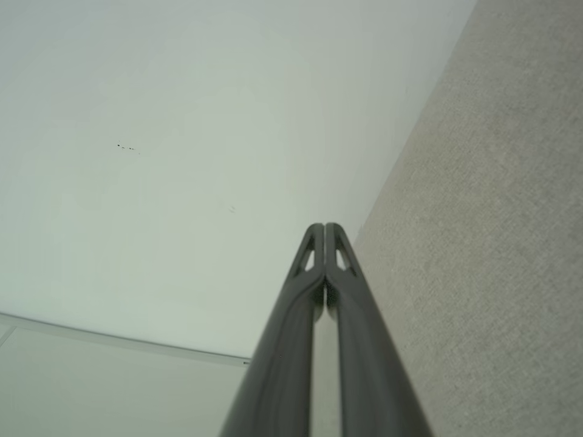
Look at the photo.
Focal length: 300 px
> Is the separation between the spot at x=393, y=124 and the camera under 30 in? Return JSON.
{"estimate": true}
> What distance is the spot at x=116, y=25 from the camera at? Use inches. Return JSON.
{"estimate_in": 19.9}
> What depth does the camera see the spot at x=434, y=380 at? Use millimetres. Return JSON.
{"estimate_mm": 211}
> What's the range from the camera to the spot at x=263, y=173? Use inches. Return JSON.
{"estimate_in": 25.9}
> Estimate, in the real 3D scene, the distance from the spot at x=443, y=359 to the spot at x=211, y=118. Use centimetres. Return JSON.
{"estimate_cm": 56.3}
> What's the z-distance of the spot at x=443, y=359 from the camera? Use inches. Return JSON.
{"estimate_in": 8.2}
